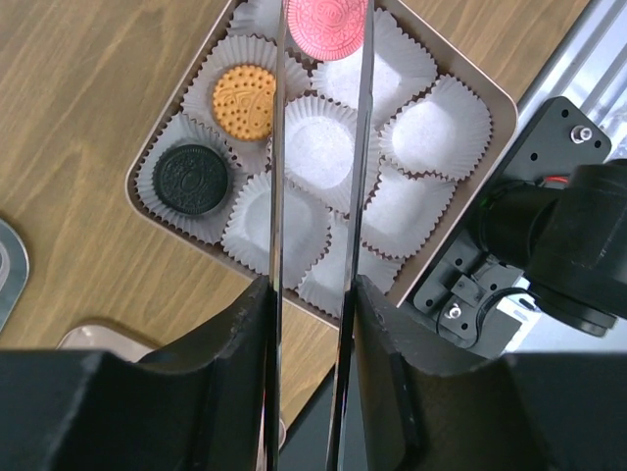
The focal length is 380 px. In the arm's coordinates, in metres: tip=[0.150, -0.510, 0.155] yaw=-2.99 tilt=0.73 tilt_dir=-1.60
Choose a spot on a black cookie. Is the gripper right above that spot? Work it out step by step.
Black cookie: pixel (190, 176)
Going straight down, the gripper lands at: (284, 233)
Error right in the image ≈ -0.062 m
Error up in the image ≈ 0.042 m
Image right, in the arm's axes = (cos(yaw), sin(yaw)) = (cos(-2.99), sin(-2.99)) = (-0.989, -0.151)
Image up, in the arm's axes = (-sin(yaw), cos(yaw)) = (0.151, -0.989)
Move = error right * image right + error up * image up = -0.062 * (-0.989, -0.151) + 0.042 * (0.151, -0.989) = (0.068, -0.032) m
Goal = tip + move = (0.150, -0.510) + (0.068, -0.032) = (0.218, -0.542) m
Distance to move = sqrt(0.068^2 + (-0.032)^2) = 0.075 m
Lined up (within 0.02 m)? 0.075 >= 0.02, so no
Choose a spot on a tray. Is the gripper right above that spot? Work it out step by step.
Tray: pixel (452, 61)
Going straight down, the gripper lands at: (284, 233)
Error right in the image ≈ 0.105 m
Error up in the image ≈ 0.114 m
Image right, in the arm's axes = (cos(yaw), sin(yaw)) = (cos(-2.99), sin(-2.99)) = (-0.989, -0.151)
Image up, in the arm's axes = (-sin(yaw), cos(yaw)) = (0.151, -0.989)
Move = error right * image right + error up * image up = 0.105 * (-0.989, -0.151) + 0.114 * (0.151, -0.989) = (-0.087, -0.129) m
Goal = tip + move = (0.150, -0.510) + (-0.087, -0.129) = (0.063, -0.639) m
Distance to move = sqrt((-0.087)^2 + (-0.129)^2) = 0.156 m
Lined up (within 0.02 m)? 0.156 >= 0.02, so no
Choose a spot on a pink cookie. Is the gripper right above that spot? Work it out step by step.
Pink cookie: pixel (325, 26)
Going straight down, the gripper lands at: (284, 233)
Error right in the image ≈ 0.017 m
Error up in the image ≈ 0.115 m
Image right, in the arm's axes = (cos(yaw), sin(yaw)) = (cos(-2.99), sin(-2.99)) = (-0.989, -0.151)
Image up, in the arm's axes = (-sin(yaw), cos(yaw)) = (0.151, -0.989)
Move = error right * image right + error up * image up = 0.017 * (-0.989, -0.151) + 0.115 * (0.151, -0.989) = (0.001, -0.116) m
Goal = tip + move = (0.150, -0.510) + (0.001, -0.116) = (0.151, -0.626) m
Distance to move = sqrt(0.001^2 + (-0.116)^2) = 0.116 m
Lined up (within 0.02 m)? 0.116 >= 0.02, so no
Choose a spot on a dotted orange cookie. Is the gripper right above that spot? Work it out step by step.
Dotted orange cookie: pixel (245, 90)
Going straight down, the gripper lands at: (284, 233)
Error right in the image ≈ -0.025 m
Error up in the image ≈ 0.098 m
Image right, in the arm's axes = (cos(yaw), sin(yaw)) = (cos(-2.99), sin(-2.99)) = (-0.989, -0.151)
Image up, in the arm's axes = (-sin(yaw), cos(yaw)) = (0.151, -0.989)
Move = error right * image right + error up * image up = -0.025 * (-0.989, -0.151) + 0.098 * (0.151, -0.989) = (0.040, -0.093) m
Goal = tip + move = (0.150, -0.510) + (0.040, -0.093) = (0.190, -0.603) m
Distance to move = sqrt(0.040^2 + (-0.093)^2) = 0.101 m
Lined up (within 0.02 m)? 0.101 >= 0.02, so no
